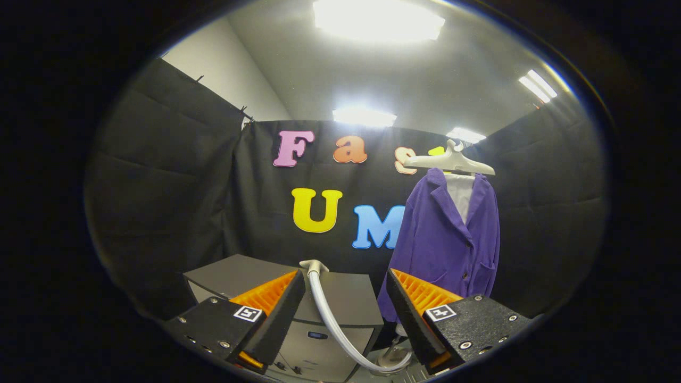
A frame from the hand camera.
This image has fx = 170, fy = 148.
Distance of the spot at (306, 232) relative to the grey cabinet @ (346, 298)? around 25.4 inches
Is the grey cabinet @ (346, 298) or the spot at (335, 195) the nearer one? the grey cabinet @ (346, 298)
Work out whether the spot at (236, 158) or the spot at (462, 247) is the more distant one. the spot at (236, 158)
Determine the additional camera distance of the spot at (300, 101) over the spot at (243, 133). around 53.9 inches
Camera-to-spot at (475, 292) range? around 15.0 inches
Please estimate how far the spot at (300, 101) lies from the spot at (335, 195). around 91.5 inches
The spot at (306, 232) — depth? around 38.4 inches
